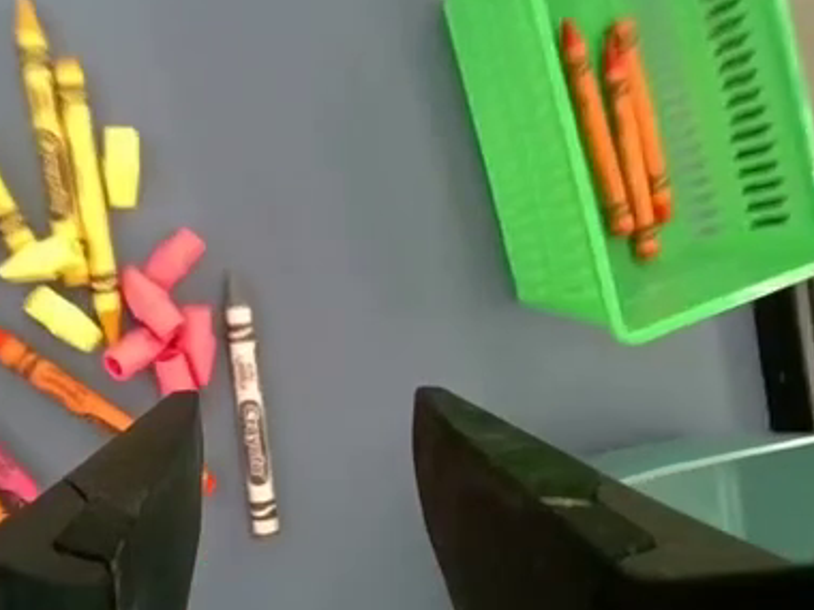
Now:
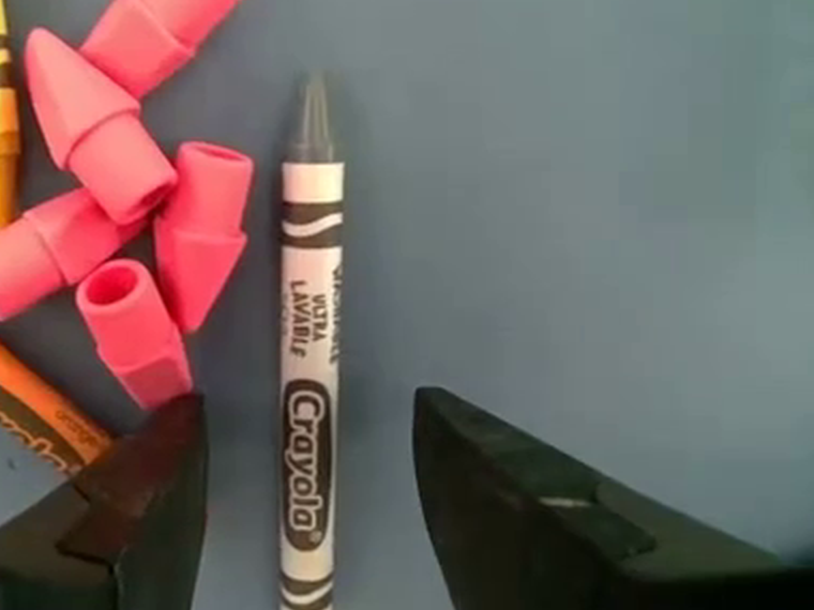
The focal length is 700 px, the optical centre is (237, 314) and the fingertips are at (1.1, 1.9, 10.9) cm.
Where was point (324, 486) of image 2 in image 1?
[264, 451]
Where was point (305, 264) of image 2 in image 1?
[240, 349]
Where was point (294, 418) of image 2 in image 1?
[245, 419]
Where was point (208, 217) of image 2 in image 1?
[200, 332]
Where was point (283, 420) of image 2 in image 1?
[240, 421]
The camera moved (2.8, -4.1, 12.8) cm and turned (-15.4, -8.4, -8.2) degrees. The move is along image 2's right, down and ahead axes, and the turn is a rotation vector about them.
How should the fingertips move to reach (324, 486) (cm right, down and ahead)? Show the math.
In image 1: (264, 451)
Lens distortion: small
Corrected for the turn = (264, 451) rotated by (15.4, 8.4, 8.2) degrees = (361, 272)
Parallax in y = 272 − 486 = -214 px
Pixels from centre = 272 − 314 = -42 px
Depth = (focal length × move down − pixels from centre × move ahead) ÷ parallax = (700 × (-4.1) − (-42) × 12.8) ÷ (-214) = (-2870 − (-537.6)) ÷ (-214) = -2332.4 ÷ (-214) = 10.9 cm
Right of the camera = (x − centre x) × depth ÷ focal length = (324 − 237) × 10.9 ÷ 700 = 1.4 cm
Down from the camera = (y − centre y) × depth ÷ focal length = (486 − 314) × 10.9 ÷ 700 = 2.7 cm
From the fingertips = (right, down, depth) − fingertips = (1.4, 2.7, 10.9) − (1.1, 1.9, 10.9) = (0.3, 0.8, 0.0) cm
Is that point where the fingertips would close? yes
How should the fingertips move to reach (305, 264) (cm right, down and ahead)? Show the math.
In image 1: (240, 349)
Lens distortion: small
Corrected for the turn = (240, 349) rotated by (15.4, 8.4, 8.2) degrees = (354, 166)
Parallax in y = 166 − 264 = -98 px
Pixels from centre = 166 − 314 = -148 px
Depth = (focal length × move down − pixels from centre × move ahead) ÷ parallax = (700 × (-4.1) − (-148) × 12.8) ÷ (-98) = (-2870 − (-1894.4)) ÷ (-98) = -975.6 ÷ (-98) = 10.0 cm
Right of the camera = (x − centre x) × depth ÷ focal length = (305 − 237) × 10.0 ÷ 700 = 1.0 cm
Down from the camera = (y − centre y) × depth ÷ focal length = (264 − 314) × 10.0 ÷ 700 = -0.7 cm
From the fingertips = (right, down, depth) − fingertips = (1.0, -0.7, 10.0) − (1.1, 1.9, 10.9) = (-0.1, -2.6, -0.9) cm
Is that point where the fingertips would close? no
